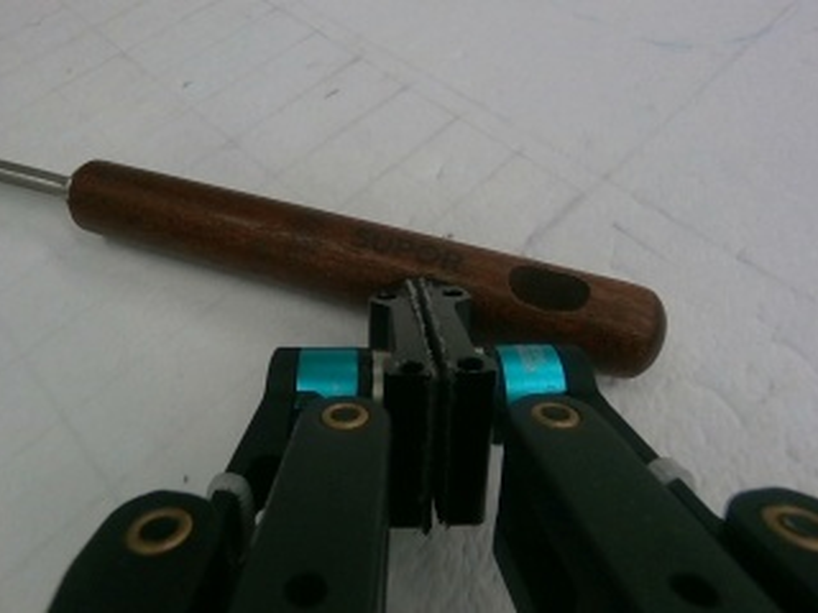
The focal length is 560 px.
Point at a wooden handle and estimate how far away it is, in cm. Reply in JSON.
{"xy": [328, 249], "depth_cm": 10.0}
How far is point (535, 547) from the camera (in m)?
0.064
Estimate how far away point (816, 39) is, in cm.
15.6
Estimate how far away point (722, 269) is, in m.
0.120
